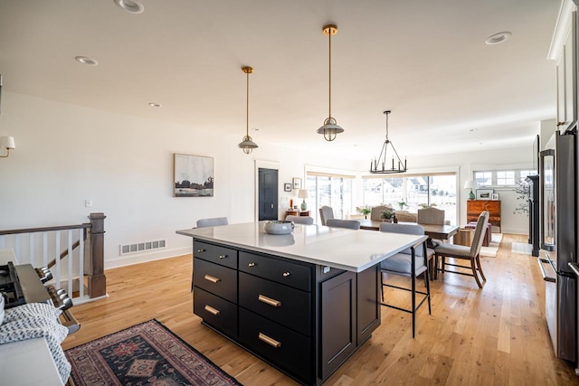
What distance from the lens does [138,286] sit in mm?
3568

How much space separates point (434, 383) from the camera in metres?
1.78

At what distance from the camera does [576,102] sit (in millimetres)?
1680

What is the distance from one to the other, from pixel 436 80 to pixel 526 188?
577cm

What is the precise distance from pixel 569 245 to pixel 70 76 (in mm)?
4633

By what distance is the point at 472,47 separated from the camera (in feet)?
7.70

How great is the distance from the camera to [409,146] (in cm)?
750

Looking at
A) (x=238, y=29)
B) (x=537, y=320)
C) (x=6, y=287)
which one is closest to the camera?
(x=6, y=287)

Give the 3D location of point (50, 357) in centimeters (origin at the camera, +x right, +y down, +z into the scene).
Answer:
(-54, 37, 62)

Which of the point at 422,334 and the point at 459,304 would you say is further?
the point at 459,304

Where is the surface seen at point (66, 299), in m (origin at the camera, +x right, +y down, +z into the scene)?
(-0.84, 0.40, 1.04)

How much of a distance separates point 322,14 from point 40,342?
7.20 feet

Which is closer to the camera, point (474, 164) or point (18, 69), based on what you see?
point (18, 69)

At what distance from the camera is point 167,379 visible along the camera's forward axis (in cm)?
183

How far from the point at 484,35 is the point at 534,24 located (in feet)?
1.00

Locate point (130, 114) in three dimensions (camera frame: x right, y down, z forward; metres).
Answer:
(-2.52, -1.25, 4.38)

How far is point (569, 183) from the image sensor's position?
5.99ft

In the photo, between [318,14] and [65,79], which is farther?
[65,79]

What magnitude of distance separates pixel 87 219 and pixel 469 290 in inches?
209

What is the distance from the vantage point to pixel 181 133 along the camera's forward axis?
5.11m

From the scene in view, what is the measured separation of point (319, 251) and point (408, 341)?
4.24 feet

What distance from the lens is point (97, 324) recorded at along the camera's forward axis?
2.58 metres

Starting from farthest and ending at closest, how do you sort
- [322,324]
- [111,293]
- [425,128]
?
1. [425,128]
2. [111,293]
3. [322,324]
